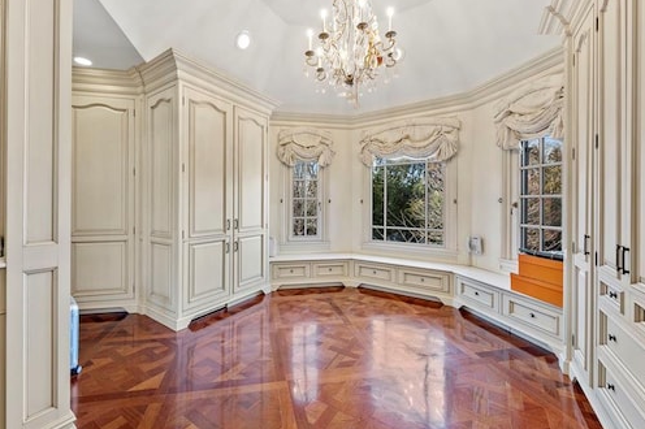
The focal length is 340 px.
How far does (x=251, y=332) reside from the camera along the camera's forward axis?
345 centimetres

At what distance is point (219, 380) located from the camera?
99.1 inches

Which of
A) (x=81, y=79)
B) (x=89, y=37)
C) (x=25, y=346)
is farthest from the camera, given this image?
(x=81, y=79)

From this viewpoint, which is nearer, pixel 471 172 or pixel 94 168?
pixel 94 168

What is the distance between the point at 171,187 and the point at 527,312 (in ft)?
12.3

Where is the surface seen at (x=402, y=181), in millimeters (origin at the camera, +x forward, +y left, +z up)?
(5263, -1198, 523)

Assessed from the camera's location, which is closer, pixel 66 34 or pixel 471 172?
pixel 66 34

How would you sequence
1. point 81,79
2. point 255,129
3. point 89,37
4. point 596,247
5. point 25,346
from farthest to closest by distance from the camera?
point 255,129, point 81,79, point 89,37, point 596,247, point 25,346

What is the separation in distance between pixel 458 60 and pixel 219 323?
166 inches

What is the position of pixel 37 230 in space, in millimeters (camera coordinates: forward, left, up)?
(1599, 1421, -78)

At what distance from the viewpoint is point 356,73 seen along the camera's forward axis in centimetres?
289

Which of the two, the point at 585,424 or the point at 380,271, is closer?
the point at 585,424

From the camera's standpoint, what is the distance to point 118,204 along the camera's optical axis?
375cm

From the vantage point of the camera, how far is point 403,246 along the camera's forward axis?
5.25m

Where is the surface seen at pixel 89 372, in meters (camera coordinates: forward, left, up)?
(2.53, 1.79, -1.20)

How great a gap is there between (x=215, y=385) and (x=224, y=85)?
317 cm

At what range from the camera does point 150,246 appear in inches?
148

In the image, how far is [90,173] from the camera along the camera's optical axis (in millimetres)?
3619

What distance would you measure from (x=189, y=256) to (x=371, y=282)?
8.83 ft

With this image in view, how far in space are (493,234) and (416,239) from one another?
1.12 meters

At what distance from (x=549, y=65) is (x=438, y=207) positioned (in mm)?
2137

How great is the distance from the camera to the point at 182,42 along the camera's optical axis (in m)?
3.28

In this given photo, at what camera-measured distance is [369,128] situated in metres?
5.41
